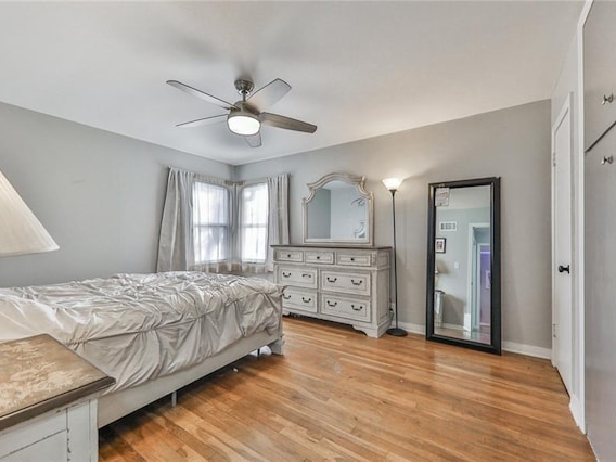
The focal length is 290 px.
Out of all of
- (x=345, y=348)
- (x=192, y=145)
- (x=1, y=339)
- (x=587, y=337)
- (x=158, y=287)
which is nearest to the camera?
(x=1, y=339)

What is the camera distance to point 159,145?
4.00 m

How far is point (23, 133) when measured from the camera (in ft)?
9.43

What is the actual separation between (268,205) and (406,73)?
2868 millimetres

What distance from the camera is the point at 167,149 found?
13.4 ft

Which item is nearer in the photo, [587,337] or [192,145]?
[587,337]

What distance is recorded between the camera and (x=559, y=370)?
7.90ft

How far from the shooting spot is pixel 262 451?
157 centimetres

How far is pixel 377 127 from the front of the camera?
3.46m

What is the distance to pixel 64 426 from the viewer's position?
0.72m

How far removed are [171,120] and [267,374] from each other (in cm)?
283

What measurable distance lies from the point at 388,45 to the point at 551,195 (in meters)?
2.06

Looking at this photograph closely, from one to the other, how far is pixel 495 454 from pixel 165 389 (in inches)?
77.9

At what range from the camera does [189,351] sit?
199 centimetres

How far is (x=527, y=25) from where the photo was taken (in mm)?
1795

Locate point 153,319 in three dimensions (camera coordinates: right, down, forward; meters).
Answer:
(-0.98, 0.56, 1.82)

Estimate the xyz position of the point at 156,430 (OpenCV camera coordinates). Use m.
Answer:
(-0.91, 1.20, 1.73)

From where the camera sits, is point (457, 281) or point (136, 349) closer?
point (136, 349)

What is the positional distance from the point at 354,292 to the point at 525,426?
1904 mm

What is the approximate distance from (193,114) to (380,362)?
3.13 meters

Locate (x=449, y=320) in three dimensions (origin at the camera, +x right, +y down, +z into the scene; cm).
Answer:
(156, 99, 318)

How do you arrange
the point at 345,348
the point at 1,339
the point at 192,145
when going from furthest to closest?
the point at 192,145
the point at 345,348
the point at 1,339

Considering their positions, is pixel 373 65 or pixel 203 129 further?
pixel 203 129
